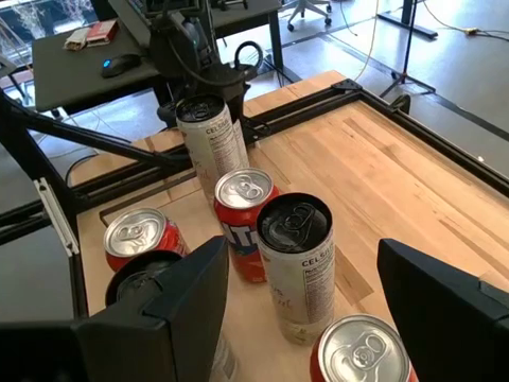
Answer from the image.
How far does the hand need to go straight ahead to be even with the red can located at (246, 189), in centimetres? About 21 cm, forward only.
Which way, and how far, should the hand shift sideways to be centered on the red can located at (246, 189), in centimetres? Probably 4 cm to the left.
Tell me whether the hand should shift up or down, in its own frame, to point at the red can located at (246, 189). Move down.
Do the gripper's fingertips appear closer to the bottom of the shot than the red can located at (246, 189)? Yes.
